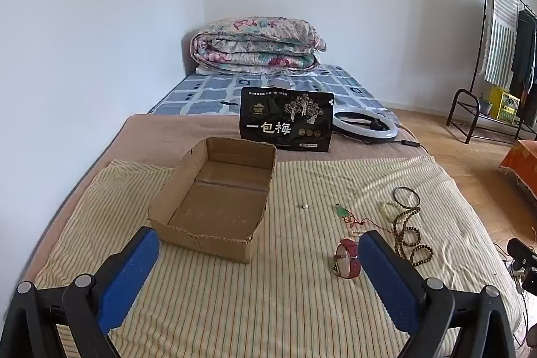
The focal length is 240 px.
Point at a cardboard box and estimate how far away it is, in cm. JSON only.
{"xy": [210, 207], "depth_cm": 43.8}
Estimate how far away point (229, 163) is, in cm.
55.0
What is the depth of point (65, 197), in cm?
43.9
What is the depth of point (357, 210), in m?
0.440
